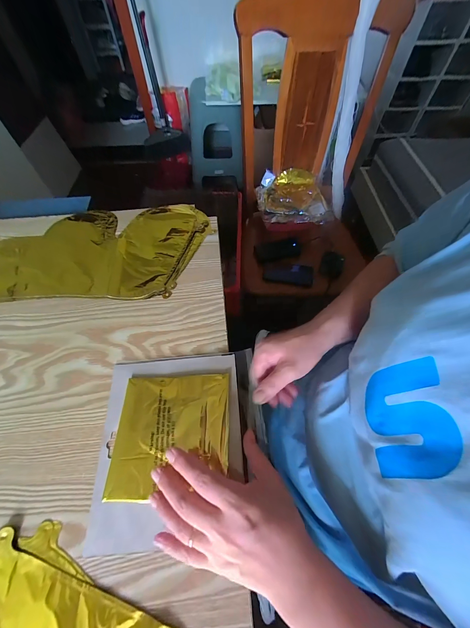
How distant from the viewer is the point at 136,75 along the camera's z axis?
58.63 inches

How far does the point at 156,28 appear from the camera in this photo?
1392 millimetres

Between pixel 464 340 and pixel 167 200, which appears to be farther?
pixel 167 200

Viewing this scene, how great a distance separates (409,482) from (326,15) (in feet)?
3.727

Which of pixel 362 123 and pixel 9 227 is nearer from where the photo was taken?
pixel 9 227

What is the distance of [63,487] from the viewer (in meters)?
0.273

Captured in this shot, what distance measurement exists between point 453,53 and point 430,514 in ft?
9.128

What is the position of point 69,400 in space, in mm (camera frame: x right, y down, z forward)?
(-215, 112, 318)

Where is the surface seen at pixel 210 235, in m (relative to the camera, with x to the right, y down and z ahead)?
(-0.045, -0.145, 0.456)

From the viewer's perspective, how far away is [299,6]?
24.39 inches

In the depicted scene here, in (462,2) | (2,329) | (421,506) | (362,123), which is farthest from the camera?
(462,2)

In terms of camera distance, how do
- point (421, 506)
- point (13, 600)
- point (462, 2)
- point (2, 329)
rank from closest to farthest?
point (421, 506) → point (13, 600) → point (2, 329) → point (462, 2)

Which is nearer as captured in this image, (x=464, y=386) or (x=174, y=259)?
(x=464, y=386)

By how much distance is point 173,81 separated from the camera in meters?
2.008

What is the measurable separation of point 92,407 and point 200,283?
0.229 m

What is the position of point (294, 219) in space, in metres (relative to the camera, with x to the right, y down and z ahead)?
(0.206, -0.328, 0.854)

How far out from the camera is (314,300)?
0.816 metres

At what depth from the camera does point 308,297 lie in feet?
2.679

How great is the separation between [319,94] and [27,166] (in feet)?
4.655

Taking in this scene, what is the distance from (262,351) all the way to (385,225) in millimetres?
2185

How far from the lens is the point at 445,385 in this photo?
16.5cm

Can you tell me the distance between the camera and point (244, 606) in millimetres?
224

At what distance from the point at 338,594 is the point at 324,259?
2.702 feet
